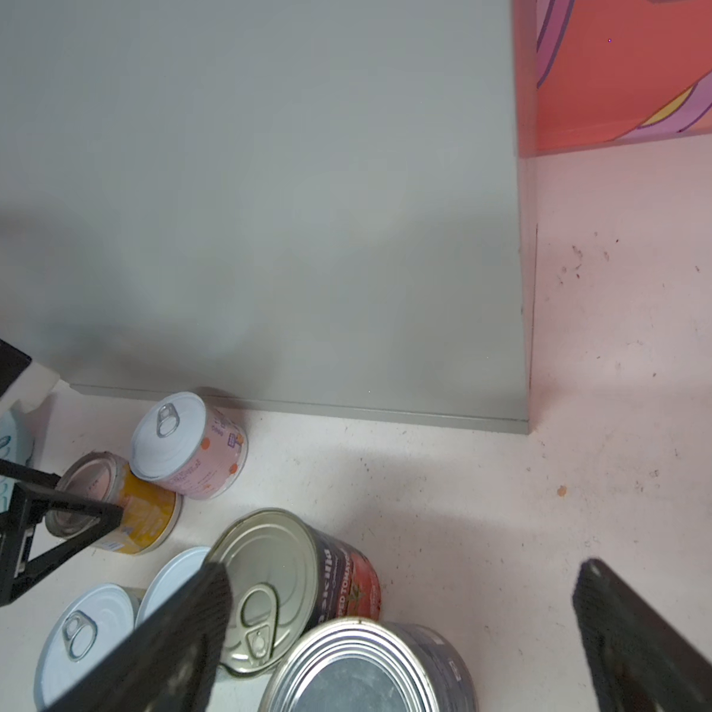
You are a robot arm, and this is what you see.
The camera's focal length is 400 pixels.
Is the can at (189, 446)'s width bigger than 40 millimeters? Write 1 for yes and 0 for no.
1
